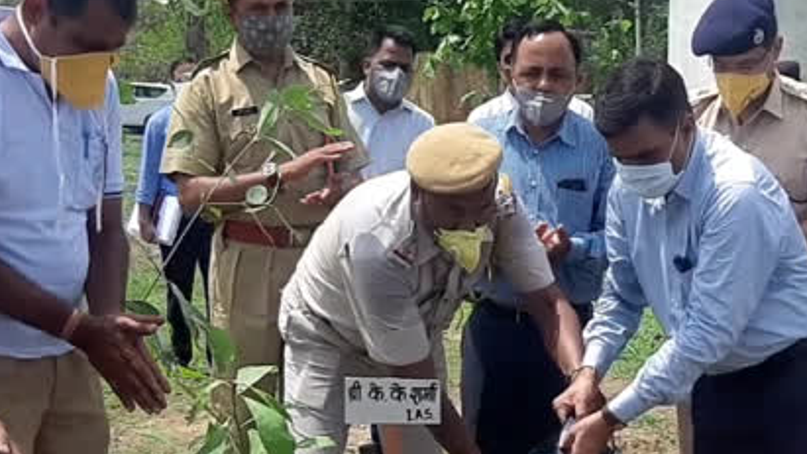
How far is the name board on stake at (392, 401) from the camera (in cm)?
363.1
